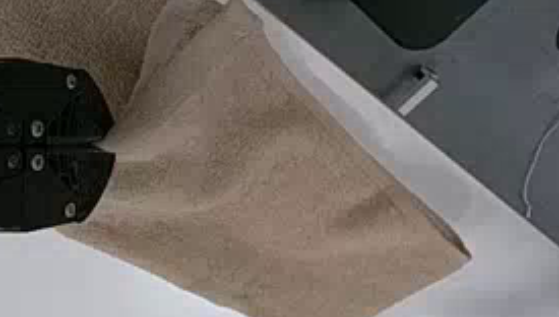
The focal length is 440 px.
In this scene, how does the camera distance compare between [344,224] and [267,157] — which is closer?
[267,157]

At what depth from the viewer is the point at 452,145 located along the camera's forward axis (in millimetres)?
1371

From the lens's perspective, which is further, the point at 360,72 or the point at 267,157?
the point at 360,72

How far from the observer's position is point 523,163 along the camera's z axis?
4.788 feet

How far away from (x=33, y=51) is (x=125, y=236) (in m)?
0.137

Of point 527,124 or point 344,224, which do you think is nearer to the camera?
point 344,224

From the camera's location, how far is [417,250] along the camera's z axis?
0.356 metres

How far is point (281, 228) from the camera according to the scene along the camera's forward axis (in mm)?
330

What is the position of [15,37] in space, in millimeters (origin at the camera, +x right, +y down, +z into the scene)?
(-145, -66, 233)

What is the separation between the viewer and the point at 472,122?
133.5 centimetres

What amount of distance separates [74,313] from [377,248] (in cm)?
27.1

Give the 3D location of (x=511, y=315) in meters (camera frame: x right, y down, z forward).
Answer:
(0.251, 0.171, 0.492)

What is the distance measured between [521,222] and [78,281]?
1.268 feet

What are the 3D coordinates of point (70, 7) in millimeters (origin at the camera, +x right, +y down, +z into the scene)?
(-112, -81, 228)

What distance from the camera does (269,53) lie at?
25.5 centimetres

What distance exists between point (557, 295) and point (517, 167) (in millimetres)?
1106

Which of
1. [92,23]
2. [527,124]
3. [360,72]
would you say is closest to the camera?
[92,23]

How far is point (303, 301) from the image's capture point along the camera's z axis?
39.1 centimetres

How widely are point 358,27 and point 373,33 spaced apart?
0.044m

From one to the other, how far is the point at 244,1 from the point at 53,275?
0.272 meters

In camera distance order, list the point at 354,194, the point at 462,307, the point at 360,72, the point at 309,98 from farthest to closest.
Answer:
the point at 360,72 → the point at 462,307 → the point at 354,194 → the point at 309,98

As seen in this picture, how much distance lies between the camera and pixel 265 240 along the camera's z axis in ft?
1.107

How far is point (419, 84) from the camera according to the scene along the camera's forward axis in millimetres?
1161
